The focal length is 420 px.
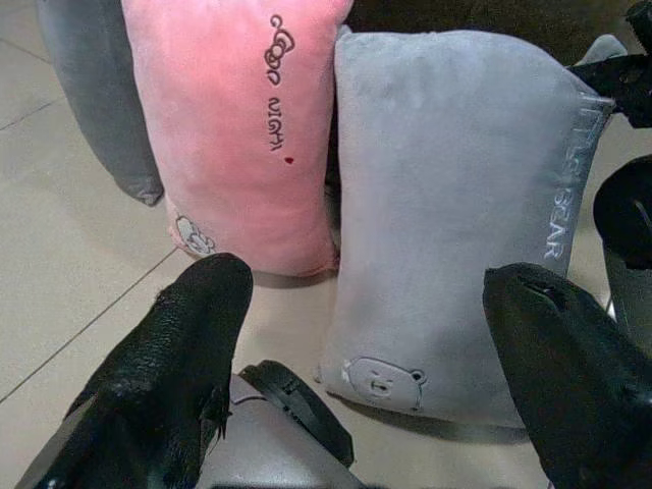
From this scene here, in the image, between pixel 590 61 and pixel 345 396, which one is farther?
pixel 345 396

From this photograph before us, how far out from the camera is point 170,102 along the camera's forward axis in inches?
17.85

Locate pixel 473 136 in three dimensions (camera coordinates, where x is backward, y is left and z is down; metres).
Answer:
(-0.354, -0.123, -0.091)

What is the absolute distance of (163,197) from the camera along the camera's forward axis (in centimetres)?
74.3

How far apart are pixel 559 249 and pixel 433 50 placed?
0.686 ft

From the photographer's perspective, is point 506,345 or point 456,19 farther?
point 456,19

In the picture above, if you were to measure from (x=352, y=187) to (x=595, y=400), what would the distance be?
0.35 metres

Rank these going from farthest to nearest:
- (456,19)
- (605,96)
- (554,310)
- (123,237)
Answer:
(123,237) > (456,19) > (605,96) > (554,310)

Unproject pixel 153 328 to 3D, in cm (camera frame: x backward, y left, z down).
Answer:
(-6.7, 2.8, 1.4)

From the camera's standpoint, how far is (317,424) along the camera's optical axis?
24.7cm

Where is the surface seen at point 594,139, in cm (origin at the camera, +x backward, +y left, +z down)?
(-34.7, -22.3, -8.7)

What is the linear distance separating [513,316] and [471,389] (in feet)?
1.23

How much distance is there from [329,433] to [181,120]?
36.2 centimetres

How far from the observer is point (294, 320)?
22.55 inches

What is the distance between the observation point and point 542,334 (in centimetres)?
7.7

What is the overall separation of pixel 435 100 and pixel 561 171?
0.12 m

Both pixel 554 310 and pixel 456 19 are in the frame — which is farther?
pixel 456 19

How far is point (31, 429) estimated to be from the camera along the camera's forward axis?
50.1 cm

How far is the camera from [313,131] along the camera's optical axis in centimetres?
42.6

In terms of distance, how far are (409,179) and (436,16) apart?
0.18 metres

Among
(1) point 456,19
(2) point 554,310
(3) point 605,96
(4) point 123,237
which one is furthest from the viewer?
(4) point 123,237

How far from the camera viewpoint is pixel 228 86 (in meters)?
0.41

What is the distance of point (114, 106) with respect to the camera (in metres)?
0.59
